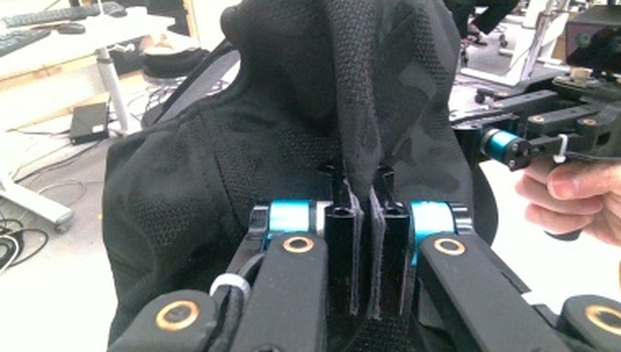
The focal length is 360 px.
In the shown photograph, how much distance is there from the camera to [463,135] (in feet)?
0.60

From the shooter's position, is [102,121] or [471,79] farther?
[471,79]

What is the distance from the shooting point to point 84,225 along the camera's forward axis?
1446 millimetres

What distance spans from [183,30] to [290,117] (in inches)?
115.25

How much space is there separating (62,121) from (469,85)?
2716 millimetres

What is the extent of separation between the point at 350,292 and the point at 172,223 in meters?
0.07

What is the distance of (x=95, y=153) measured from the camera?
6.242ft

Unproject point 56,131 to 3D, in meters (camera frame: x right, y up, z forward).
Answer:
(-1.508, 0.262, 2.116)

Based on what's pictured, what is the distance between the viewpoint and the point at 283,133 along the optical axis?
12.9cm

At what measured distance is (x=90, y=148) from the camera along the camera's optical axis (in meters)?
1.95

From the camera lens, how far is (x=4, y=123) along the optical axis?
4.835 feet

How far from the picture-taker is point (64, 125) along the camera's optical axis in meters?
2.18

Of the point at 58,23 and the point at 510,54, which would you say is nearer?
the point at 58,23

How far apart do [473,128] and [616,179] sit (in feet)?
0.30

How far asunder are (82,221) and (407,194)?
1655 mm

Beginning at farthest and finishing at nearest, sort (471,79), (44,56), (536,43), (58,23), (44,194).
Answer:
1. (471,79)
2. (536,43)
3. (44,194)
4. (58,23)
5. (44,56)

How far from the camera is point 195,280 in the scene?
0.441 ft

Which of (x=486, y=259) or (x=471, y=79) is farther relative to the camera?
(x=471, y=79)

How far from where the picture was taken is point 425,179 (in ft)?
0.46

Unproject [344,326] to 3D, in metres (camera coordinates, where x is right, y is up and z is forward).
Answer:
(0.009, -0.039, 0.093)

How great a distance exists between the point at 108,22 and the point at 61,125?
3.465ft

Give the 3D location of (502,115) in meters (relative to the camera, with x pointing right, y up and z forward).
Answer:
(0.110, 0.035, 0.200)

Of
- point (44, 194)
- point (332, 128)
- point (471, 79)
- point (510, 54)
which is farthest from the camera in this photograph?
point (510, 54)
